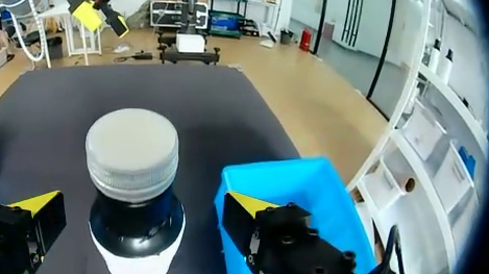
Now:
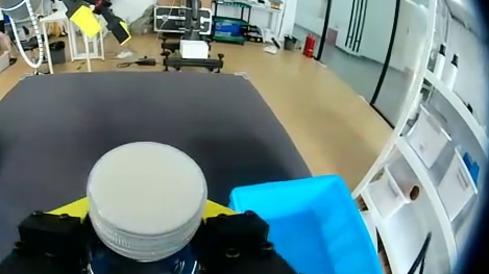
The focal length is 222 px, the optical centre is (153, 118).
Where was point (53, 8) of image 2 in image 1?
[50, 4]
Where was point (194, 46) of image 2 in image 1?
[190, 40]
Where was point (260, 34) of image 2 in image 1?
[256, 28]
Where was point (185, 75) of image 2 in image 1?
[180, 68]
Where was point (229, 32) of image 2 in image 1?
[226, 26]
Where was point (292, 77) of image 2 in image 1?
[288, 71]
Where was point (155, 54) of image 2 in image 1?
[152, 48]
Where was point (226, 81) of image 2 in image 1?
[220, 73]
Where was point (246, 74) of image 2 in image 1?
[240, 66]
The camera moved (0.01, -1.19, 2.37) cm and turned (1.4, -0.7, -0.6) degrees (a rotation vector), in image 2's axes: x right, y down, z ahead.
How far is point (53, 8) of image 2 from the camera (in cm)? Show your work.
In image 1: (50, 4)
Lens distortion: too large to triangulate
Estimated depth ≈ 357.5 cm
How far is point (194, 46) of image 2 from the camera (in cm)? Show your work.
In image 1: (190, 40)
Lens distortion: too large to triangulate
Estimated depth ≈ 236.1 cm
